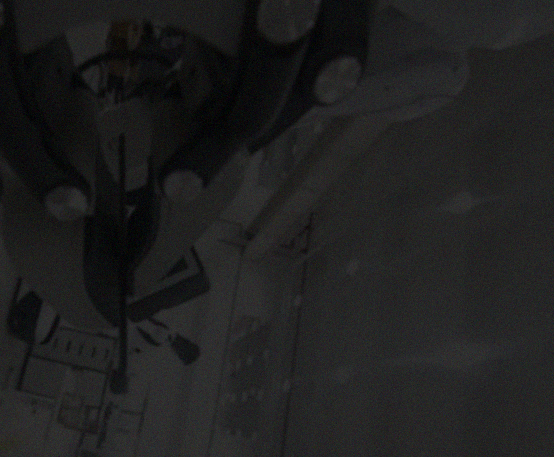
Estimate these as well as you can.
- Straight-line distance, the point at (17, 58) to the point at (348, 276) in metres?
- 7.56 meters
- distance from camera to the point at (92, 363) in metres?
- 3.41 meters
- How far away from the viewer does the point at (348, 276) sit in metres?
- 7.49 meters
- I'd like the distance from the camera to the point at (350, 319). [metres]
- 7.15 meters
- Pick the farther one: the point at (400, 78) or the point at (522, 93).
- the point at (522, 93)
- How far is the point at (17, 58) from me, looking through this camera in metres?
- 0.06 meters
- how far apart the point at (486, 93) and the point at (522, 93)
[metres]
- 0.44 meters
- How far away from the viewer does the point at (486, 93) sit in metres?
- 6.44 meters
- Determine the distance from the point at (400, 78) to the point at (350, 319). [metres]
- 6.78 meters
